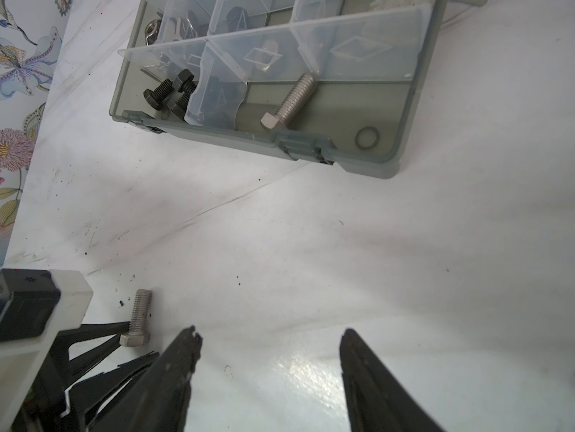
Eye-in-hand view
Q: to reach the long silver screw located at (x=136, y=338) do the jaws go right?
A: Nope.
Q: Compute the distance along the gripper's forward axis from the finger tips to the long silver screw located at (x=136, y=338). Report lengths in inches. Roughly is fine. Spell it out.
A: Four inches.
